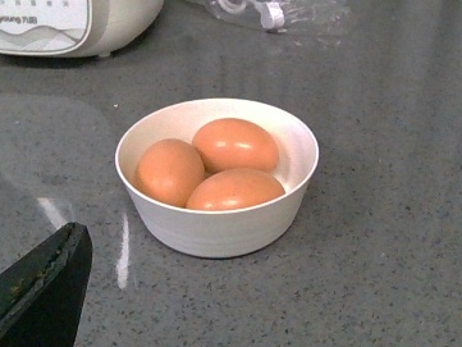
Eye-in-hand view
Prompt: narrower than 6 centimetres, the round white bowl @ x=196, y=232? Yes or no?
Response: No

